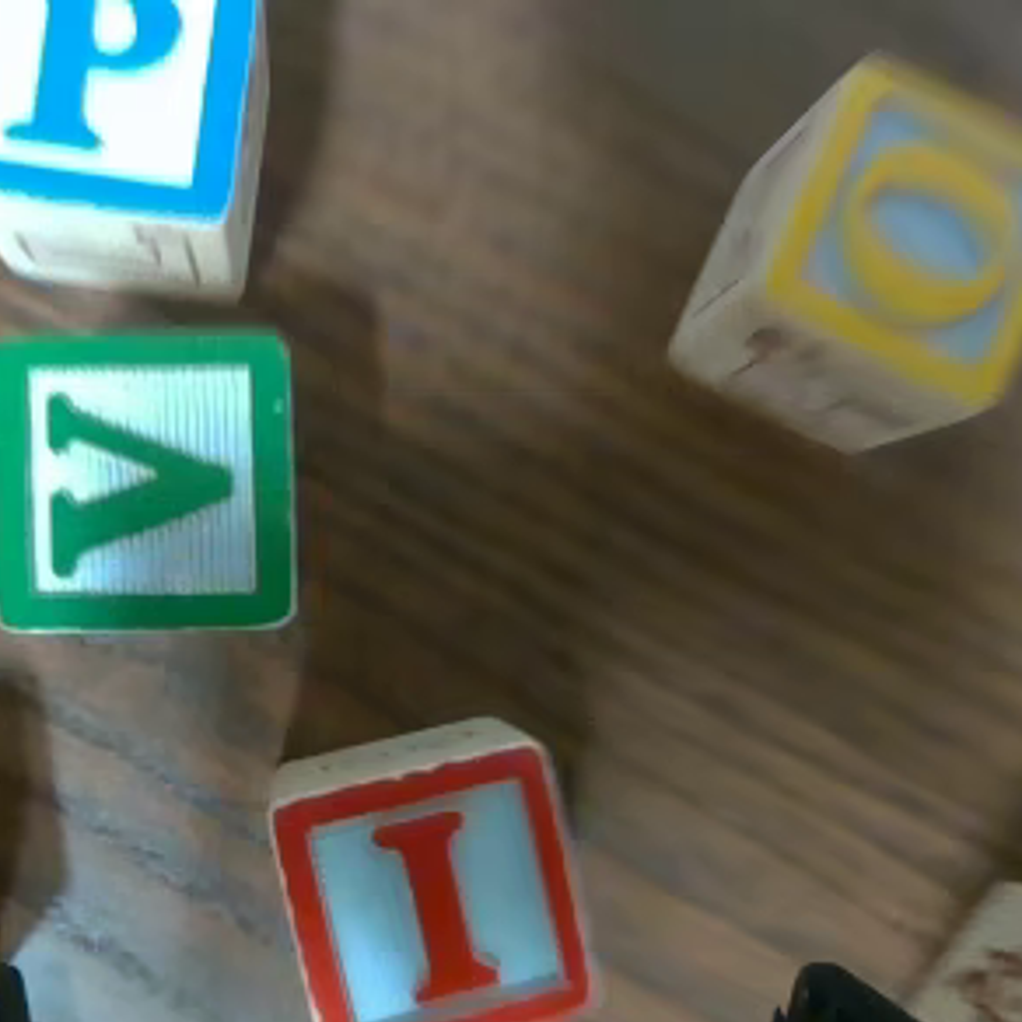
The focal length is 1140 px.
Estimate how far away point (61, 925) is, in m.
0.14
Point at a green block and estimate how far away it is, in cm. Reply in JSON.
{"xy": [145, 421], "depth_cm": 11.3}
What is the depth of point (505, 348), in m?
0.15
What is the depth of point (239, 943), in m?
0.14
